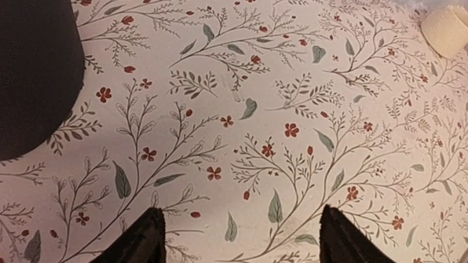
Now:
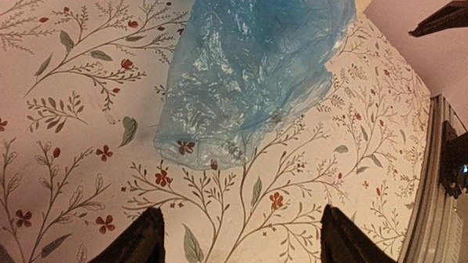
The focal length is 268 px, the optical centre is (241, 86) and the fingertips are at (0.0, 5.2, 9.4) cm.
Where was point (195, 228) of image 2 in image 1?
[282, 195]
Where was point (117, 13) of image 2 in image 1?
[251, 18]
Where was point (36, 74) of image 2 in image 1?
[181, 53]
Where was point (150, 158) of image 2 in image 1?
[262, 133]
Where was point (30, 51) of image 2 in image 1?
[177, 35]
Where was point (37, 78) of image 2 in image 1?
[181, 56]
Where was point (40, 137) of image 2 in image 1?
[177, 99]
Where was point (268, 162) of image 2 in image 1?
[353, 160]
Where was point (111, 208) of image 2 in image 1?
[221, 162]
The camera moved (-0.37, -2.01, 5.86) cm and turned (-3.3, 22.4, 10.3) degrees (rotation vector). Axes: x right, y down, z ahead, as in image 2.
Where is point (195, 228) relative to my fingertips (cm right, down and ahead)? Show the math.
Same point in image 1: (282, 195)
Lens distortion: too large to triangulate
Depth ≈ 18.3 cm
Right of the camera ≈ -3.6 cm
Down from the camera ≈ 10.9 cm
Offset = (right, down, depth) - fingertips = (-3.6, 10.9, 18.3) - (0.0, 5.2, 9.4) = (-3.6, 5.7, 8.9) cm
Is that point where the fingertips would close? no
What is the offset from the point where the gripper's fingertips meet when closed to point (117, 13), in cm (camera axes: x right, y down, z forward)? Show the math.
Same point in image 1: (251, 18)
Lens distortion: too large to triangulate
Depth ≈ 25.9 cm
Right of the camera ≈ -13.3 cm
Down from the camera ≈ -7.8 cm
Offset = (right, down, depth) - fingertips = (-13.3, -7.8, 25.9) - (0.0, 5.2, 9.4) = (-13.3, -13.0, 16.5) cm
Is that point where the fingertips would close? no
